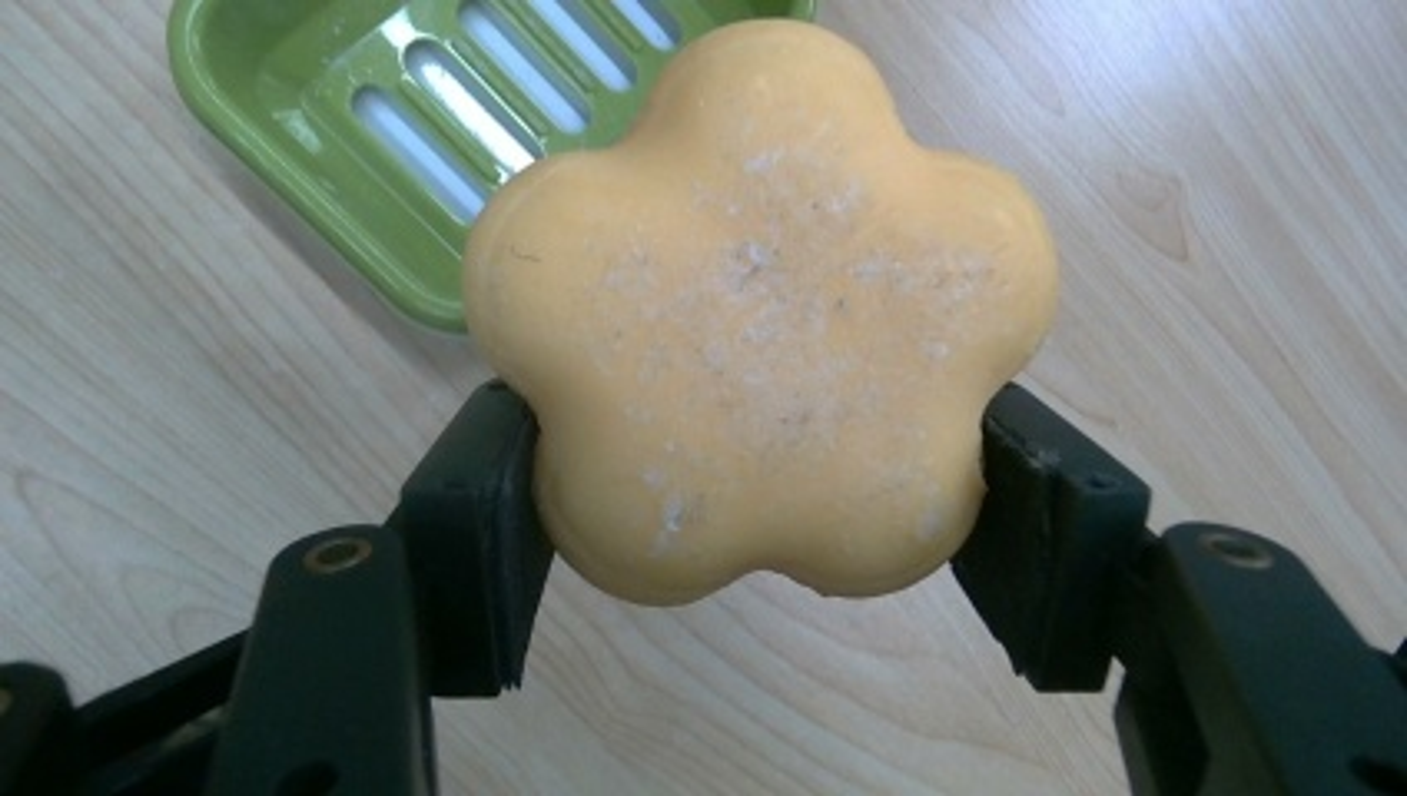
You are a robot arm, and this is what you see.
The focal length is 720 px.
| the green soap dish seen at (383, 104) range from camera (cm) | 17 |
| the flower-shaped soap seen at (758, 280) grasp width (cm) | 6 |
